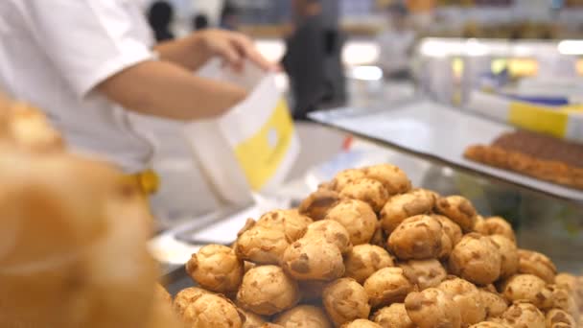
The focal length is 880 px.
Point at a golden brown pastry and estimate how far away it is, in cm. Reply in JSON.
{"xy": [268, 291], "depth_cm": 84.2}
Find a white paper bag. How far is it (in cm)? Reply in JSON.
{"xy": [245, 137], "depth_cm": 140.4}
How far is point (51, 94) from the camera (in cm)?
129.0
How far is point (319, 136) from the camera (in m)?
1.91
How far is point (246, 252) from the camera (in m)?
0.87
